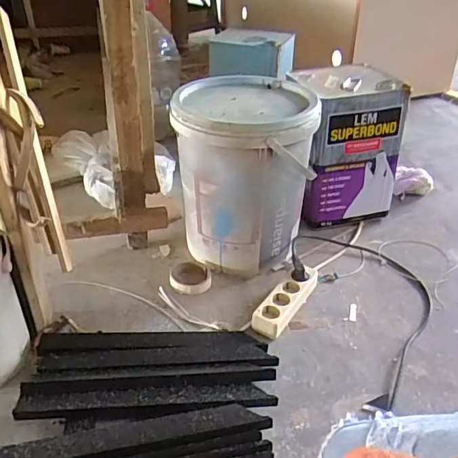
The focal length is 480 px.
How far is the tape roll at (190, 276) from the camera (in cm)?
110.0
